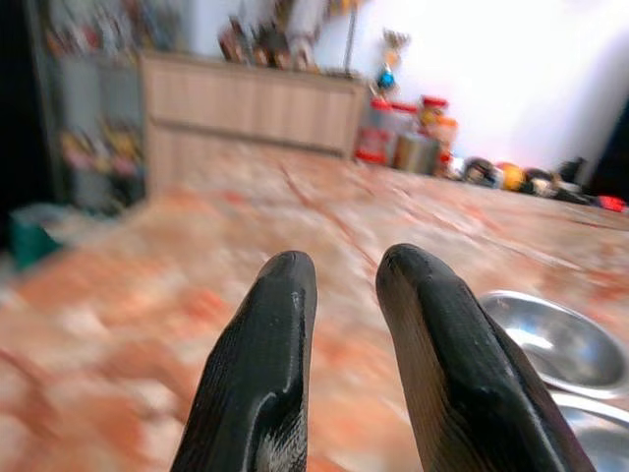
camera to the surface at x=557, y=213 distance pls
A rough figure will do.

86 centimetres

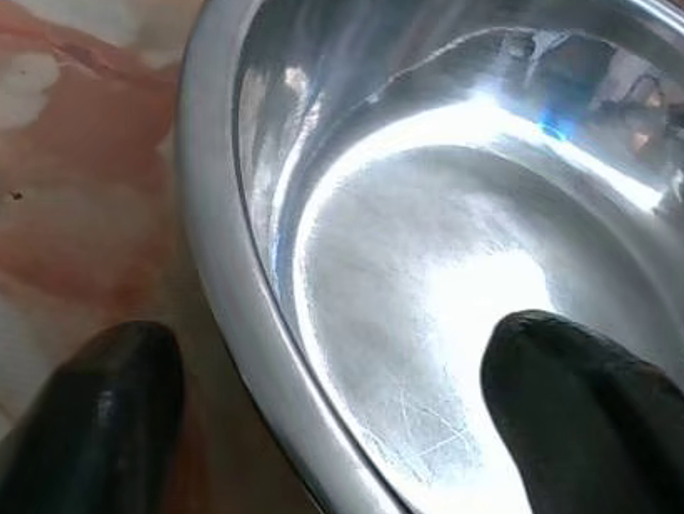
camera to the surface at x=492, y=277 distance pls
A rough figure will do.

17 centimetres

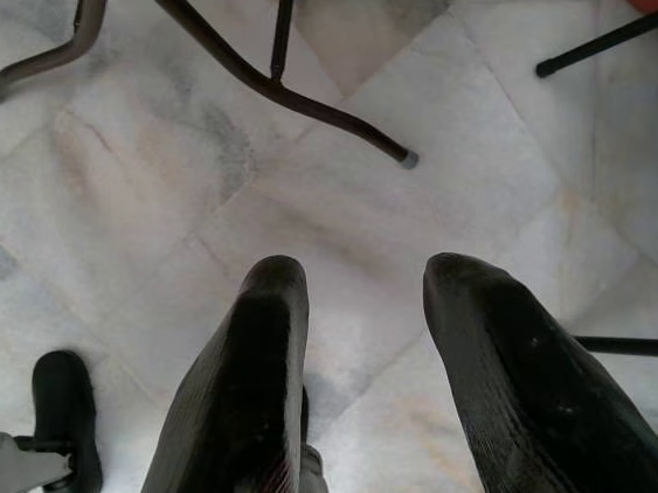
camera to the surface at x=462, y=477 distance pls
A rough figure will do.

63 centimetres

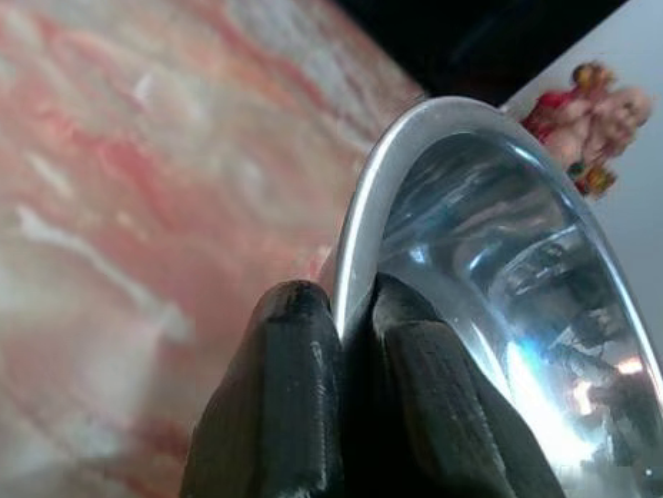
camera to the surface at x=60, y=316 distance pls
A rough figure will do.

18 centimetres

